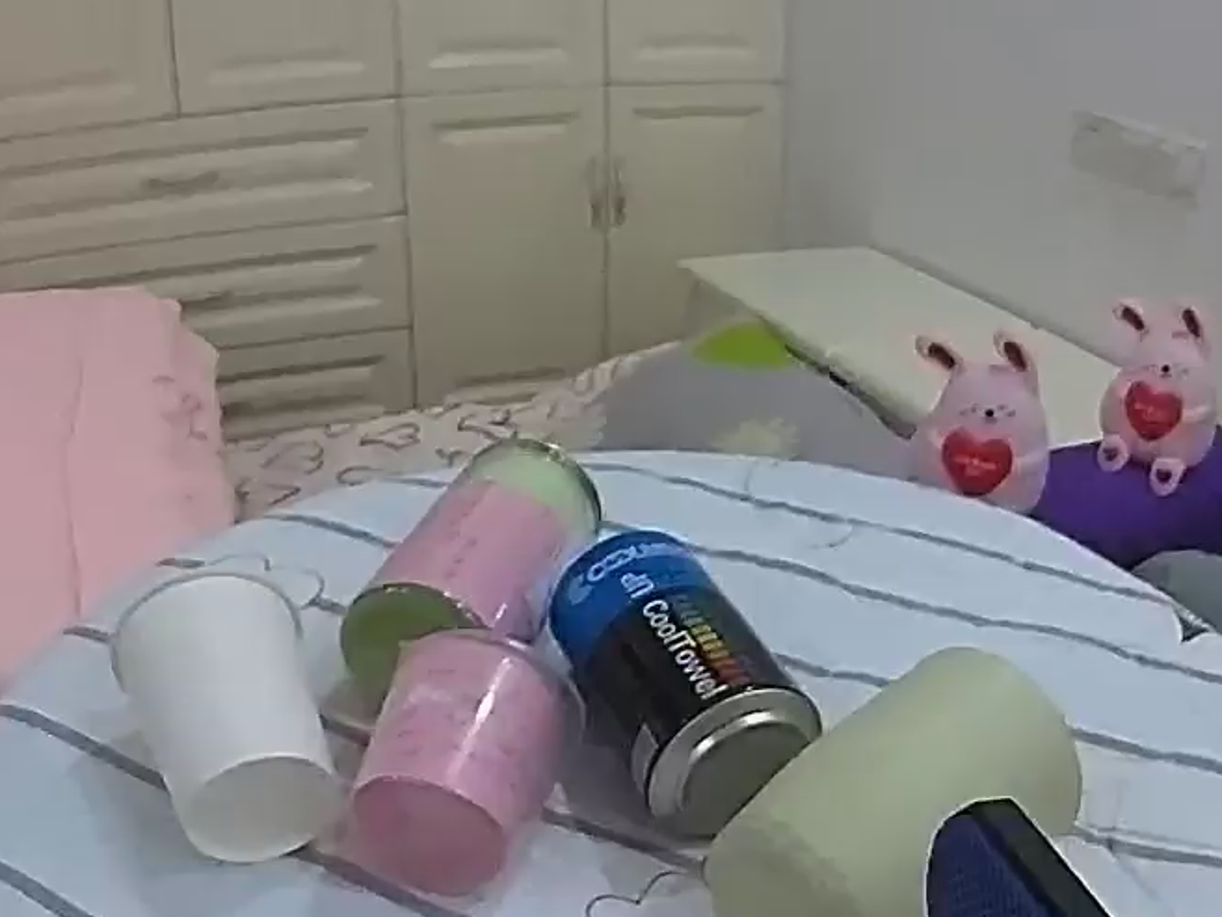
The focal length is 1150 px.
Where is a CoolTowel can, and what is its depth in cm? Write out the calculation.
Location: (674, 679)
Endpoints: (602, 730), (743, 617)
Size in the image = √((743 - 602)² + (730 - 617)²) = 181 px
Real size ≈ 6.2 cm
Distance from the camera = focal length · real size / size in the image = 1150 · 6.2 / 181 = 39.4 cm
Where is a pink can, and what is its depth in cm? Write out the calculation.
Location: (477, 720)
Endpoints: (417, 885), (506, 640)
Size in the image = √((506 - 417)² + (885 - 640)²) = 261 px
Real size ≈ 8.6 cm
Distance from the camera = focal length · real size / size in the image = 1150 · 8.6 / 261 = 37.9 cm
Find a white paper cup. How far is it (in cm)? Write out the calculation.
Location: (209, 653)
Endpoints: (189, 569), (262, 858)
Size in the image = √((262 - 189)² + (858 - 569)²) = 298 px
Real size ≈ 10.4 cm
Distance from the camera = focal length · real size / size in the image = 1150 · 10.4 / 298 = 40.1 cm
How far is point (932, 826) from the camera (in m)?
0.290
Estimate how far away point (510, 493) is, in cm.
47.4
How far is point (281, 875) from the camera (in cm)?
36.4
